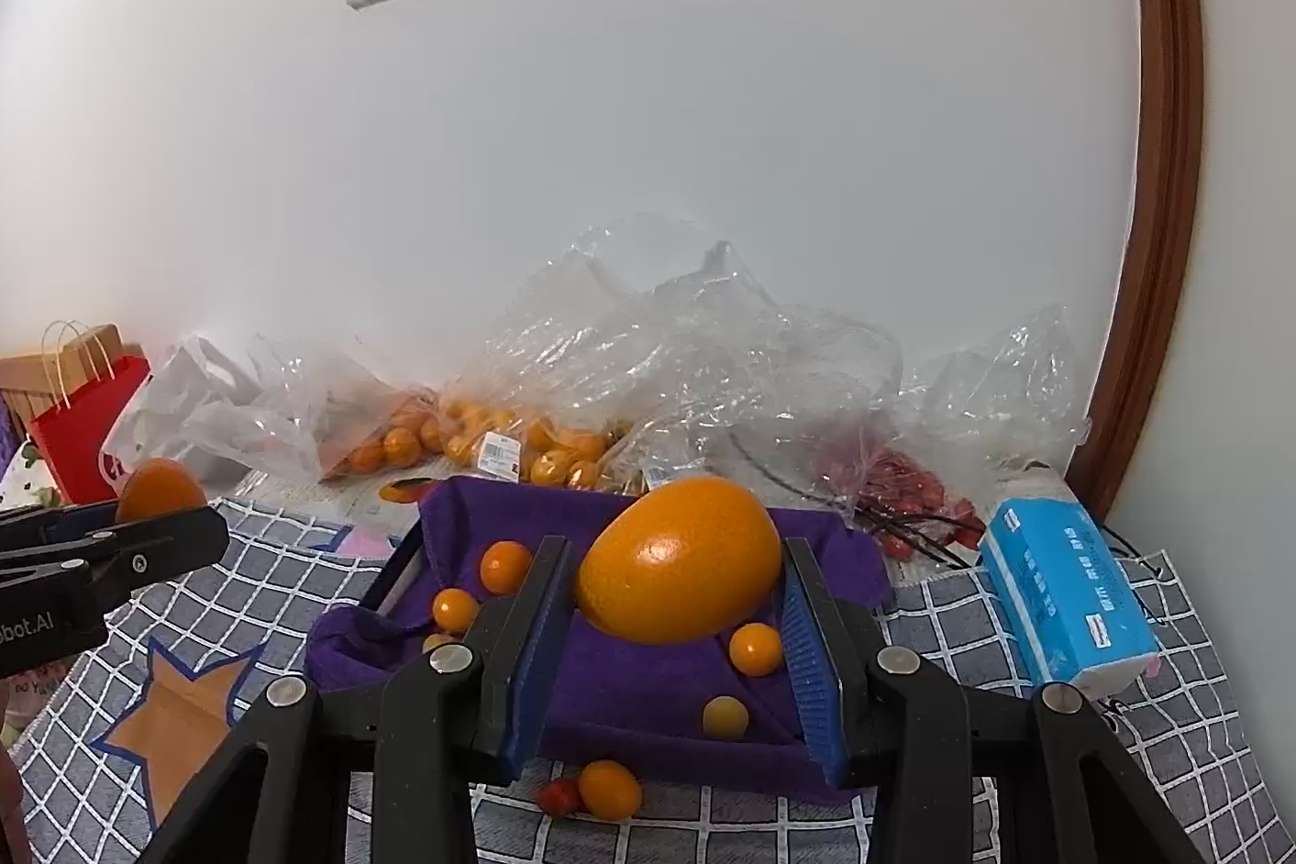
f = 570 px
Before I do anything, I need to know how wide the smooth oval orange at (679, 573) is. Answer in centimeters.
4.2 centimeters
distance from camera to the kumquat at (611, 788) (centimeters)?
24.2 centimeters
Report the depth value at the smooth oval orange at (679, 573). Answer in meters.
0.100 meters
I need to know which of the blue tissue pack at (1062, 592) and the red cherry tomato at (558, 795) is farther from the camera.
The blue tissue pack
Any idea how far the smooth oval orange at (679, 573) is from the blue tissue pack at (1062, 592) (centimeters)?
32.8 centimeters
